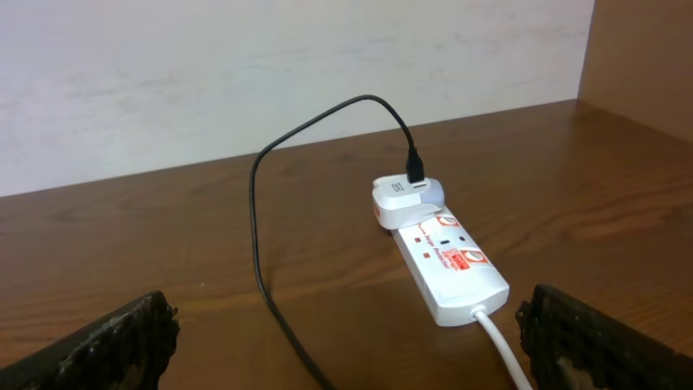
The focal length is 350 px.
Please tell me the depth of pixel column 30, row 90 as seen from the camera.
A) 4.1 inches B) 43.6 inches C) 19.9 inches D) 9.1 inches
C) 19.9 inches

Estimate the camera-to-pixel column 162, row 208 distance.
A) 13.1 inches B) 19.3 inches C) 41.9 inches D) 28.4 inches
B) 19.3 inches

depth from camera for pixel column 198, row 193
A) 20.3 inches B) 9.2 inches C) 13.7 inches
A) 20.3 inches

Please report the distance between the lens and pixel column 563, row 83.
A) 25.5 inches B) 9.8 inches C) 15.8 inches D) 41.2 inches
A) 25.5 inches

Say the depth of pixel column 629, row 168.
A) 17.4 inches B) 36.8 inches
A) 17.4 inches

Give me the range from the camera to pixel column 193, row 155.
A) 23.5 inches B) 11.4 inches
A) 23.5 inches

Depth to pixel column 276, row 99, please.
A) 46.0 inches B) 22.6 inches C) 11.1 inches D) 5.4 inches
B) 22.6 inches

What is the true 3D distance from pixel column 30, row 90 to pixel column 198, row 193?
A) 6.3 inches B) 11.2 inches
B) 11.2 inches

